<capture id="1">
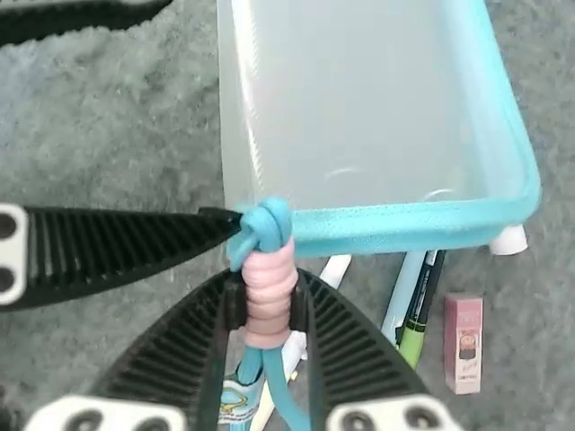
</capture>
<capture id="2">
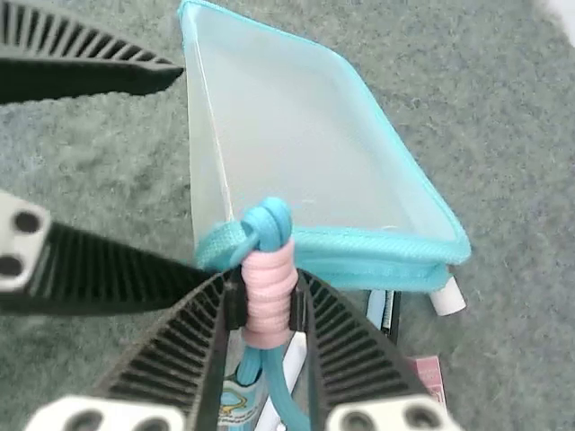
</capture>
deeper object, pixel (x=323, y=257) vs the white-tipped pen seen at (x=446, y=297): the white-tipped pen seen at (x=446, y=297)
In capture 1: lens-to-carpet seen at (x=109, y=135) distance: 8.7 in
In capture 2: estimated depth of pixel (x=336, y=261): 7.2 in
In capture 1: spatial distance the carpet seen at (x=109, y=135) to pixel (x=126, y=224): 5.1 in
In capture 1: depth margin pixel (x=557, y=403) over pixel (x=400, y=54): 1.4 in
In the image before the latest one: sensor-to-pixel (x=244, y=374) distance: 5.3 in
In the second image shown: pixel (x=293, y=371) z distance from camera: 10.0 in
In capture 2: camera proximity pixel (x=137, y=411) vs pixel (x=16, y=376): pixel (x=137, y=411)
